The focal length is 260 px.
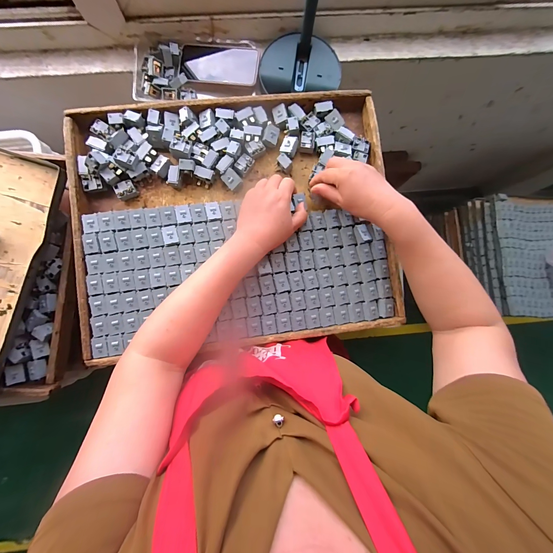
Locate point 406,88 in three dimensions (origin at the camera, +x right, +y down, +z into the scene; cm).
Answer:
(32.0, -46.0, 63.8)

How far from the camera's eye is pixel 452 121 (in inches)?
31.81

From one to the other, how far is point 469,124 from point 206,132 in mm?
866

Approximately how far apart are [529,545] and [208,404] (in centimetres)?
24.5

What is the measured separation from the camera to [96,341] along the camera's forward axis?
15.56 inches

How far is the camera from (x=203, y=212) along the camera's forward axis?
1.357ft

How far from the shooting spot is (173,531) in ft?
0.57

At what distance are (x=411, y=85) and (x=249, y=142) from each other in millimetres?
488

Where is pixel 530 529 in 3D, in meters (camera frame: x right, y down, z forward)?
(0.158, 0.157, 0.162)

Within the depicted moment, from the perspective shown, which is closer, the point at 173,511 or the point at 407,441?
the point at 173,511

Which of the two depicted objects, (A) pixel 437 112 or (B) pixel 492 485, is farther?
(A) pixel 437 112

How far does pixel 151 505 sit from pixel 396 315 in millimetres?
374

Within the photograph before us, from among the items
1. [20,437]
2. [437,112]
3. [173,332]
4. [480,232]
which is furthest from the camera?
[20,437]

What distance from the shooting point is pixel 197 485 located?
191mm

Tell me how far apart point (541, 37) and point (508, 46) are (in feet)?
0.28

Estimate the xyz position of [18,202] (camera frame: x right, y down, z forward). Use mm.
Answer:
(-414, -119, 418)

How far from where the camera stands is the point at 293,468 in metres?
0.20

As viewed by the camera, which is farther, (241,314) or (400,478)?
(241,314)

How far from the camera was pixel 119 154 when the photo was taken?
0.39 m

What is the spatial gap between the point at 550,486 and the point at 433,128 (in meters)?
0.95

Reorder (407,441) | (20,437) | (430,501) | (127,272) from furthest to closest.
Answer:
(20,437), (127,272), (407,441), (430,501)

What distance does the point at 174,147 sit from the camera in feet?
1.32

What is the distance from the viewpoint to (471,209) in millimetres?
985
